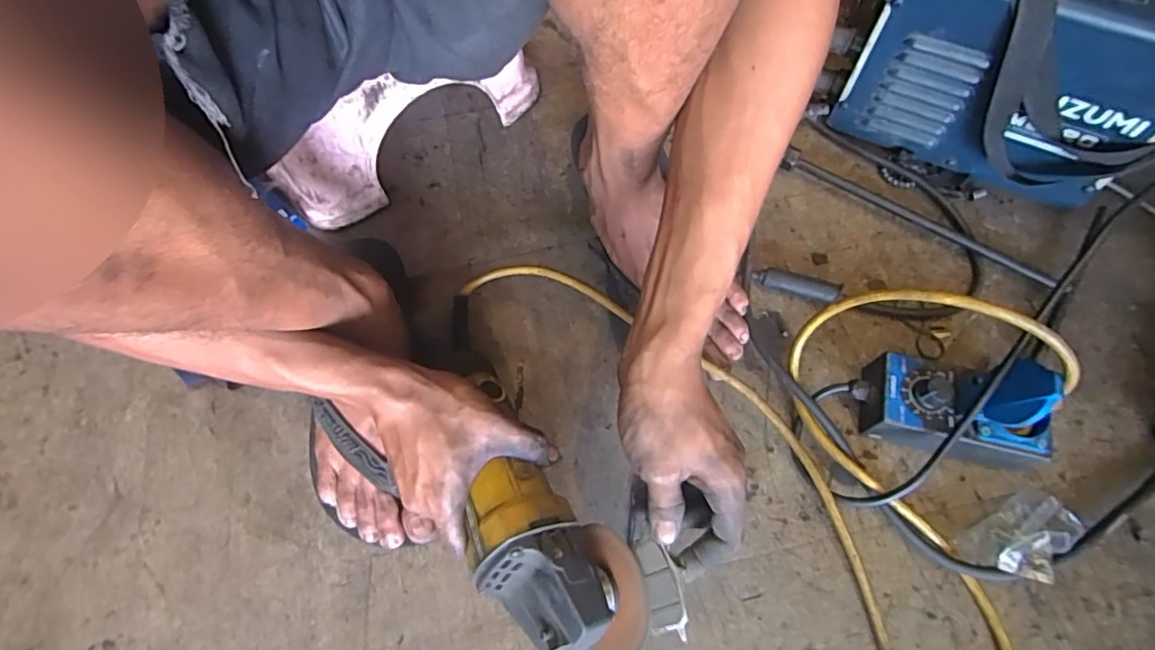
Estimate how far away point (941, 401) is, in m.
0.379
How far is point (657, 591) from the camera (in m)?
0.341
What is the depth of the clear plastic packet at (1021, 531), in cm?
40.2
